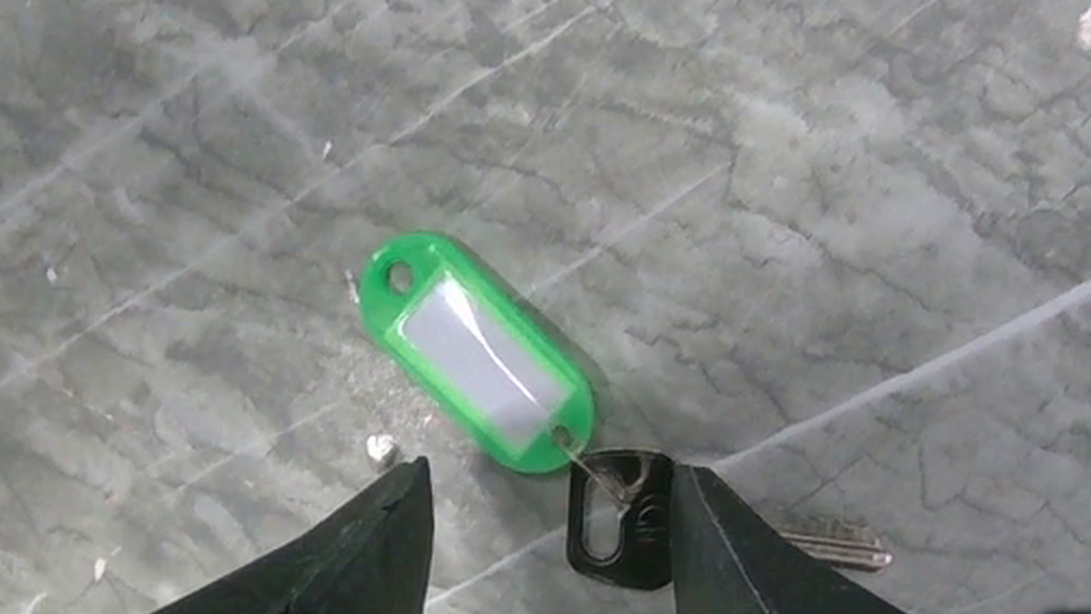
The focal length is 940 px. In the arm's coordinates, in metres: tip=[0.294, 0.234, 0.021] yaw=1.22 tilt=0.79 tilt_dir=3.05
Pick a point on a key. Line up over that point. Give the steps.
Key: at (621, 515)
Where the gripper would land: (571, 473)
Offset right in the image: about 0.009 m
Offset up in the image: about -0.007 m
Image right, in the arm's axes = (cos(yaw), sin(yaw)) = (cos(1.22), sin(1.22)) = (0.344, 0.939)
Image up, in the arm's axes = (-sin(yaw), cos(yaw)) = (-0.939, 0.344)
Move = offset right * image right + offset up * image up = 0.009 * (0.344, 0.939) + (-0.007) * (-0.939, 0.344) = (0.010, 0.006) m
New position = tip + move = (0.294, 0.234) + (0.010, 0.006) = (0.304, 0.240) m
Length of the move = sqrt(0.010^2 + 0.006^2) = 0.012 m
Lined up before the move (within 0.02 m)? 0.012 < 0.02, so yes
